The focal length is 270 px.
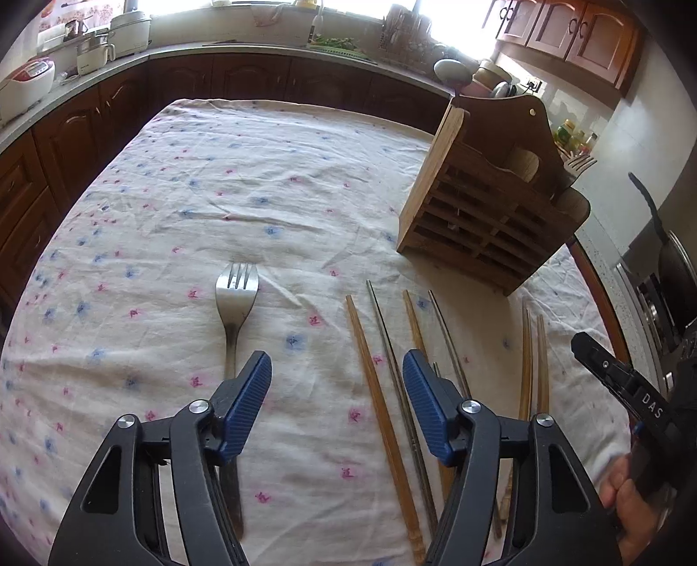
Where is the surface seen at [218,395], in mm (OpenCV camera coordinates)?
(-41, 38, 82)

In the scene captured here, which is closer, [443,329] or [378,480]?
[378,480]

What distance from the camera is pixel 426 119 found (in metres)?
1.031

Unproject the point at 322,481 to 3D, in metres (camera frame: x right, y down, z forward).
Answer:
(-0.007, 0.110, 0.122)

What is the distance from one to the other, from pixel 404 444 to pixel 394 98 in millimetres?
1262

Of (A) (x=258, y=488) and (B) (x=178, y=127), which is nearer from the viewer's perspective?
(A) (x=258, y=488)

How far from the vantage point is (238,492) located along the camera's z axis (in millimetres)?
107

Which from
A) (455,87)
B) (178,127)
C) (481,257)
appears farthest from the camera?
(178,127)

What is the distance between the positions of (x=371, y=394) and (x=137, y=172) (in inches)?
12.93

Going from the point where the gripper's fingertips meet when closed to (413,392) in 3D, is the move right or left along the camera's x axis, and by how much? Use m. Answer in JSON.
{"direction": "right", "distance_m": 0.032}

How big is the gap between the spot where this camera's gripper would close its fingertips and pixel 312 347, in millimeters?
42

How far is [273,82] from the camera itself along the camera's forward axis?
0.898 m

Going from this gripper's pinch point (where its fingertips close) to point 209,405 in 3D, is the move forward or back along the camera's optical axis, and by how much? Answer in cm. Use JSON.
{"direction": "back", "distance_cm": 5.7}

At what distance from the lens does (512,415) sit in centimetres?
17.0

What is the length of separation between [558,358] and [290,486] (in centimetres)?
29.7

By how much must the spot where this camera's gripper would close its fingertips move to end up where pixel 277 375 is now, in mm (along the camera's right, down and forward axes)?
(-35, 19, 23)

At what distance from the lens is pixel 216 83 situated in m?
0.864

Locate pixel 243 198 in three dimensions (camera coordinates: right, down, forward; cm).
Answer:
(-8.7, -8.3, 23.5)

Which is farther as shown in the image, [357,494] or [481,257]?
[481,257]

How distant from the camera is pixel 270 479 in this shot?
0.383 ft

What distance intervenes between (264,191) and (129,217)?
0.450ft

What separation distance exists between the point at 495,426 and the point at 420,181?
0.701 feet

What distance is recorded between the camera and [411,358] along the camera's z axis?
108 mm

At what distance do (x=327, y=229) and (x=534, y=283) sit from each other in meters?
0.275

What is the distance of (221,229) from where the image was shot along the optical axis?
20.7cm

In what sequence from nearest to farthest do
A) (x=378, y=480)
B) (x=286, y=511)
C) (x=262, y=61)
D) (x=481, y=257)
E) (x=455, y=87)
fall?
(x=286, y=511) < (x=378, y=480) < (x=455, y=87) < (x=481, y=257) < (x=262, y=61)

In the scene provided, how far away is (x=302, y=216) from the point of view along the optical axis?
0.785 feet
